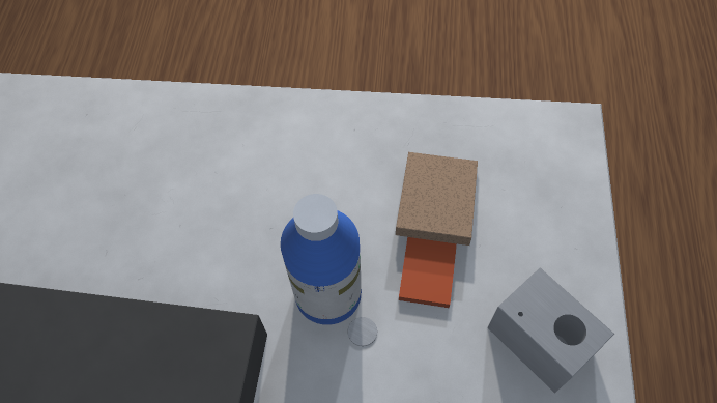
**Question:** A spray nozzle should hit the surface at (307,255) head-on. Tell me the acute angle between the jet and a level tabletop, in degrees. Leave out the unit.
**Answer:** 29

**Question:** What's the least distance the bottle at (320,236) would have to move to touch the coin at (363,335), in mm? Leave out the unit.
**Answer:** 5

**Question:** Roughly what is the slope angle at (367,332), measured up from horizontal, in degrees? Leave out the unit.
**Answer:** 0

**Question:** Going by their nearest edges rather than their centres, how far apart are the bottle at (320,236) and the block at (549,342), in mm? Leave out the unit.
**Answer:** 111

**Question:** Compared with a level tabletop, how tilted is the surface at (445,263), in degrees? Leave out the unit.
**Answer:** 0

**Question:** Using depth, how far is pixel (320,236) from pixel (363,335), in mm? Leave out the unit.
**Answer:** 144

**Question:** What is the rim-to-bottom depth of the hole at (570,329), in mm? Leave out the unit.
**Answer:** 49

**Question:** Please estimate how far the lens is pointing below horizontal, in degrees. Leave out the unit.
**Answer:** 60

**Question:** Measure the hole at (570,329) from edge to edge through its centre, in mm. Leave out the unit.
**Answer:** 25

